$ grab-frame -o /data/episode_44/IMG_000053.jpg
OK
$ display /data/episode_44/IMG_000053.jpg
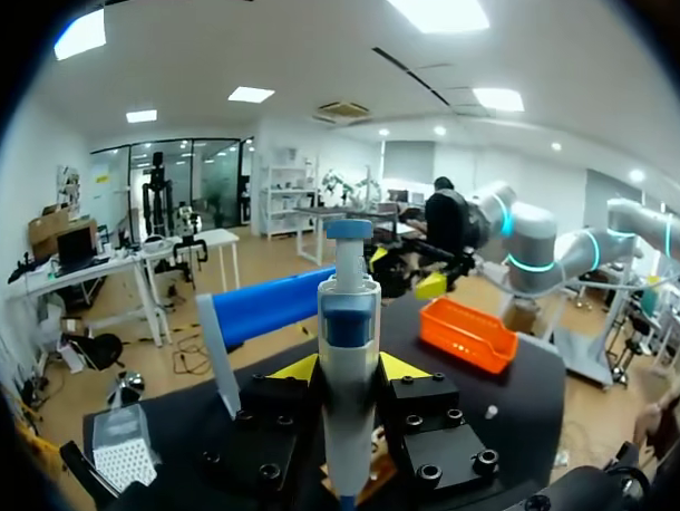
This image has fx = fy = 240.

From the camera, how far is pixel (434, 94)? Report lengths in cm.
255.9 centimeters

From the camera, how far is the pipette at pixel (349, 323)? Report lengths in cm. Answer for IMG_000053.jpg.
8.8 centimeters

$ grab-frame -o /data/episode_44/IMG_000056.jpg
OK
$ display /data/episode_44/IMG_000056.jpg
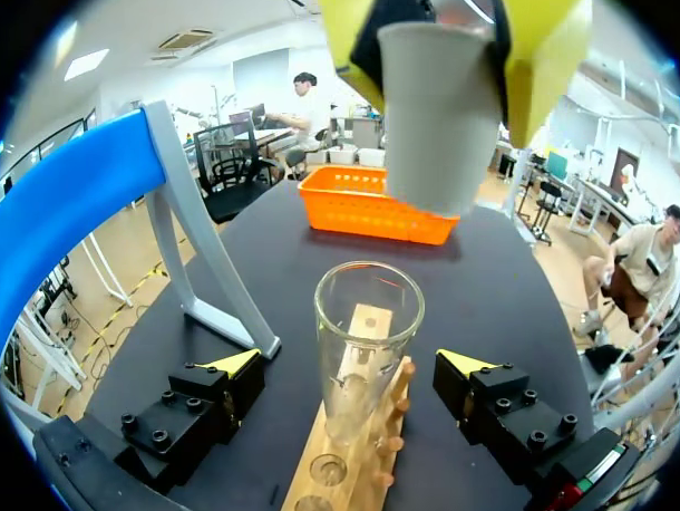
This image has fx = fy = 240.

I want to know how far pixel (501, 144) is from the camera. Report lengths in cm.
349.8 centimeters

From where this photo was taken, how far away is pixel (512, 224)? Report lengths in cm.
51.1 centimeters

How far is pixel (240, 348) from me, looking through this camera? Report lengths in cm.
24.7 centimeters

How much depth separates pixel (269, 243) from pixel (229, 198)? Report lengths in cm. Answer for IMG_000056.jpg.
97.8 centimeters

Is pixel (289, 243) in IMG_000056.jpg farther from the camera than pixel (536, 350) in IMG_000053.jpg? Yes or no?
no

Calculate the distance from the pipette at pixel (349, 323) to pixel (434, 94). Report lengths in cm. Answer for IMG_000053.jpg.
361.7 centimeters

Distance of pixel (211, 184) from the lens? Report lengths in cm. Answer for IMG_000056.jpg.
139.2 centimeters

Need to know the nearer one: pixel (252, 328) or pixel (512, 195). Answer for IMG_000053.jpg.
pixel (252, 328)

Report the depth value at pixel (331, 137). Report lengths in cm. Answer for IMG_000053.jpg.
524.5 centimeters

